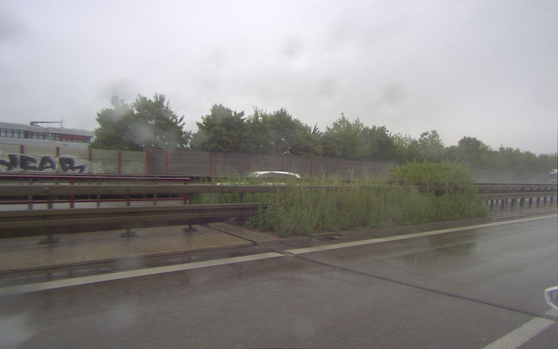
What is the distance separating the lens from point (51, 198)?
6.10 m

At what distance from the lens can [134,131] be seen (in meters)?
24.8

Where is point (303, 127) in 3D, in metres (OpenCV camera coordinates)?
(2.90, -6.06, 37.05)

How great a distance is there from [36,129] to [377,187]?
329 ft

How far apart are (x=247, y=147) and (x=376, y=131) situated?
2182 centimetres

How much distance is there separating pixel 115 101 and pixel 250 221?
24.3 meters

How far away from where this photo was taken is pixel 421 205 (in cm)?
988

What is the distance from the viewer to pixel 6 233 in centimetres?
566

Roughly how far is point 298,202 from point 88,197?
490 cm

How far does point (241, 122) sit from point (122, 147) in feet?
37.4

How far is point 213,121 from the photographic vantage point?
28612 mm

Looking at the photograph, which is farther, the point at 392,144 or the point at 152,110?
the point at 392,144

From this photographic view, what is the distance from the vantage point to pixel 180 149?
26.4 metres

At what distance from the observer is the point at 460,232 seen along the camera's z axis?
11130mm

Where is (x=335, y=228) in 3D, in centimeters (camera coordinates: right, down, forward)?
(148, 136, 777)

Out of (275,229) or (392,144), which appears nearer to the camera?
(275,229)

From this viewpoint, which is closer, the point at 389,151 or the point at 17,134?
the point at 389,151

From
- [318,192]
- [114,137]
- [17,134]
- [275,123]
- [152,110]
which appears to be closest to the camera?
[318,192]

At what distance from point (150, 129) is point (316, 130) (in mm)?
21595

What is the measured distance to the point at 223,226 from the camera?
24.4 feet

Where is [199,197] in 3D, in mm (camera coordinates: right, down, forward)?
(-2464, 621, 8647)

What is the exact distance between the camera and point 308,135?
120 feet

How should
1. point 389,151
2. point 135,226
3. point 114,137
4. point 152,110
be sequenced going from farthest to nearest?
point 389,151 > point 152,110 > point 114,137 > point 135,226
